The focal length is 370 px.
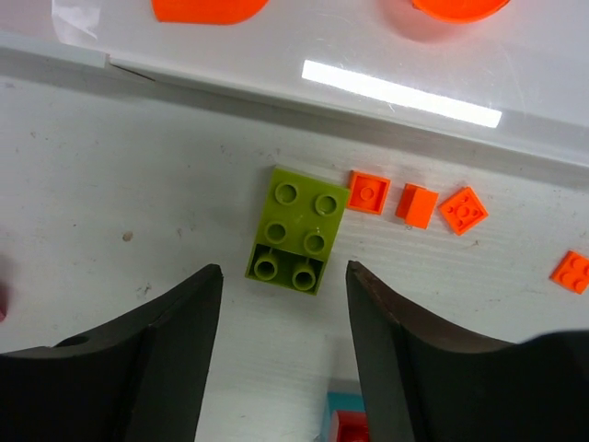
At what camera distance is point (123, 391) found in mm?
67

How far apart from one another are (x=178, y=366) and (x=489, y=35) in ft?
0.538

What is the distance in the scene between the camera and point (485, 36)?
144 millimetres

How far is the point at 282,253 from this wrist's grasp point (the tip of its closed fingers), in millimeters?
8

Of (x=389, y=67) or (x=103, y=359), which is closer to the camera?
(x=103, y=359)

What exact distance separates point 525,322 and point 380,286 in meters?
0.112

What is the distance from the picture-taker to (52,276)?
0.564 ft

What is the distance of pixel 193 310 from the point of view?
0.362ft

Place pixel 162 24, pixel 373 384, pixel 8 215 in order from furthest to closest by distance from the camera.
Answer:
pixel 8 215
pixel 162 24
pixel 373 384

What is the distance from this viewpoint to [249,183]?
0.528ft

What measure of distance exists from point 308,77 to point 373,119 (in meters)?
0.031

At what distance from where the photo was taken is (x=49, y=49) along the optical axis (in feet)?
0.355

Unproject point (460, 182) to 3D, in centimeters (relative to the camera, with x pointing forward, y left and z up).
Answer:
(16.1, -7.3, 1.8)

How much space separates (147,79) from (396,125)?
0.103m

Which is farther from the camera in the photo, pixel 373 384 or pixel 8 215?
pixel 8 215

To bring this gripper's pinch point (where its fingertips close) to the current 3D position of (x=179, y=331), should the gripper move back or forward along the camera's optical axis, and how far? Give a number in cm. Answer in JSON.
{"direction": "back", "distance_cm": 5.3}

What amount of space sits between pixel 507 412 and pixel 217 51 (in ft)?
0.487

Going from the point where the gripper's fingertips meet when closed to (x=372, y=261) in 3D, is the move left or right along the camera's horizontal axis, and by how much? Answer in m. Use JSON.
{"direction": "right", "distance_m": 0.041}

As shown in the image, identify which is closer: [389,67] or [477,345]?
[477,345]

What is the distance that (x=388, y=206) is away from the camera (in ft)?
0.536

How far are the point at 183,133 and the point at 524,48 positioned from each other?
144 millimetres

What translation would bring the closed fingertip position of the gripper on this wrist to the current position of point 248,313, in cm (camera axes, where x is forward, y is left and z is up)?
(2.7, 1.8, -2.4)

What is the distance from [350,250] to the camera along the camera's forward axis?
0.168 m

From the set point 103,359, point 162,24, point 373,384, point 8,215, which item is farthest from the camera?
point 8,215

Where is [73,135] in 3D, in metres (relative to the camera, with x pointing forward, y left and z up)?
(0.156, 0.097, 0.038)

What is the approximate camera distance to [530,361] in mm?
38

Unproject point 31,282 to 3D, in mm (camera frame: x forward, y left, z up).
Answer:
(173, 127, -28)
